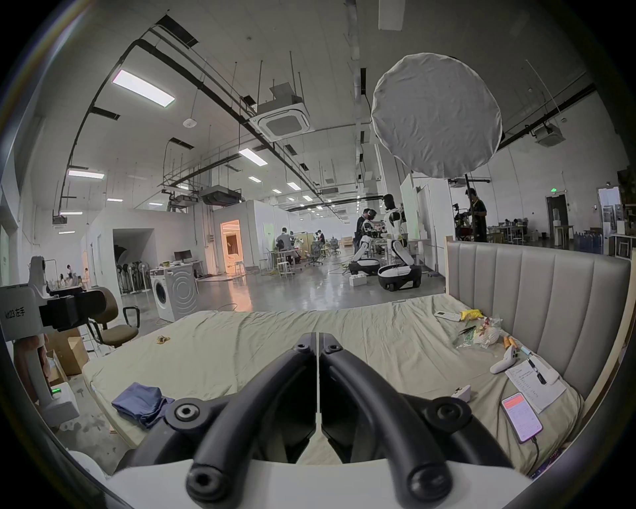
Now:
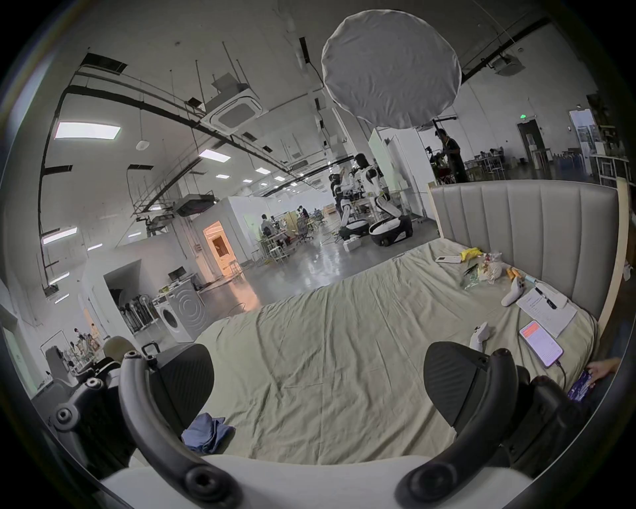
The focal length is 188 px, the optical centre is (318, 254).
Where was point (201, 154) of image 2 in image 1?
[241, 151]
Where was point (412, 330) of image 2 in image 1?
[390, 375]
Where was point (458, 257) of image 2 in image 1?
[458, 316]
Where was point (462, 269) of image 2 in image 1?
[459, 328]
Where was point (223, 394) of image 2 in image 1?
[182, 378]
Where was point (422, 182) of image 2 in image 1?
[441, 236]
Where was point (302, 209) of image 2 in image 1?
[320, 233]
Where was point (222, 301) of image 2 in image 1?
[216, 296]
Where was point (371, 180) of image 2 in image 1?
[393, 222]
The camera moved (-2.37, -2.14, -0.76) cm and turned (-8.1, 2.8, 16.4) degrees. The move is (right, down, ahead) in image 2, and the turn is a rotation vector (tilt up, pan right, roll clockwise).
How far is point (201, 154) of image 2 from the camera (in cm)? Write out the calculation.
Match in image 1: (241, 151)
Lens distortion: too large to triangulate
Depth by eye ≈ 353.2 cm
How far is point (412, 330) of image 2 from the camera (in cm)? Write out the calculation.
Match in image 1: (390, 375)
Lens distortion: too large to triangulate
Depth by eye ≈ 56.1 cm
